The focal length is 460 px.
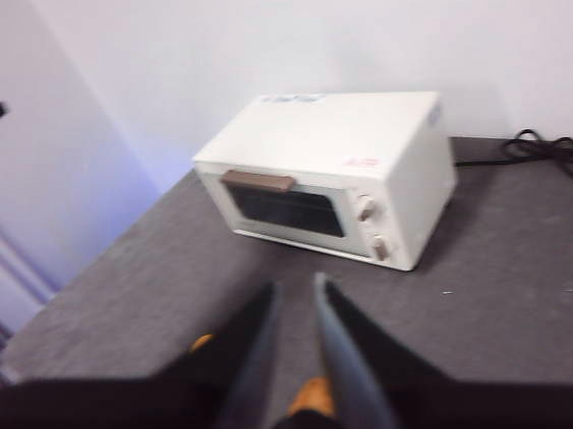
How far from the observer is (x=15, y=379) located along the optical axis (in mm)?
816

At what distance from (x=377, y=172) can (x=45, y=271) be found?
1.385 m

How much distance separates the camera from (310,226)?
0.718m

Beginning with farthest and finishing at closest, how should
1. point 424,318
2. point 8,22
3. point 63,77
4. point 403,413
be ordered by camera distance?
point 63,77 → point 8,22 → point 424,318 → point 403,413

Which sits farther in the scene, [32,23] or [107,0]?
[32,23]

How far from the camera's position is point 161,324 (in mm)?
792

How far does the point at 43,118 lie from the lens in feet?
4.702

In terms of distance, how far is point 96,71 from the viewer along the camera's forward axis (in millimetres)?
1378

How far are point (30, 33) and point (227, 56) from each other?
69.3cm

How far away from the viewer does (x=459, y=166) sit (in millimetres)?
827

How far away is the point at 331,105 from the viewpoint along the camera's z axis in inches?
28.73

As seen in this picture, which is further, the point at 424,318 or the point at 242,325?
the point at 424,318

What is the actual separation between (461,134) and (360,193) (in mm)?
398

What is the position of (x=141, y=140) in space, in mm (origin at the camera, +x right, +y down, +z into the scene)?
(-483, -248, 1549)

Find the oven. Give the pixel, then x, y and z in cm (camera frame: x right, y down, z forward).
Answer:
(329, 174), at (5.6, -5.3, 60.0)

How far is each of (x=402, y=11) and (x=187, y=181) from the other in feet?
2.059

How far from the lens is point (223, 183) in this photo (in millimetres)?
745

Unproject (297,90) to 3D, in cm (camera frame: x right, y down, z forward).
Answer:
(2.5, -27.5, 101.0)
